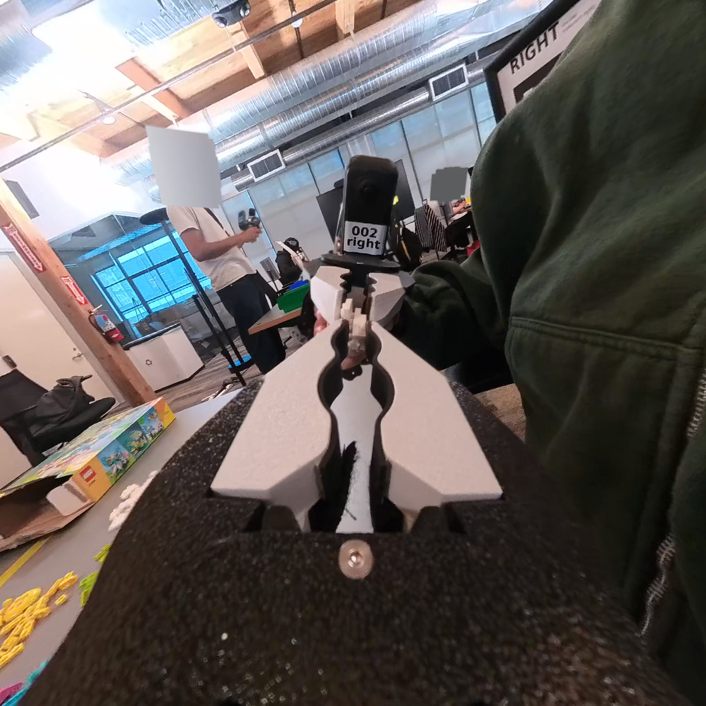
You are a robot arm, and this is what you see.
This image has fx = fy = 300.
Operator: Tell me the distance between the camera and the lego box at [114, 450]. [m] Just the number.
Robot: 0.54
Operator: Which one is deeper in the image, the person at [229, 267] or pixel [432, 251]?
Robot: pixel [432, 251]
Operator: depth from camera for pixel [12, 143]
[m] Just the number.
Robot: 3.34
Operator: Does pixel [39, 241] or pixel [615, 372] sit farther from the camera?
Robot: pixel [39, 241]
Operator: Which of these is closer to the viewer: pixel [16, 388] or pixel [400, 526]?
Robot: pixel [400, 526]
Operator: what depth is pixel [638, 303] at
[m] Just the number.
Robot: 0.14
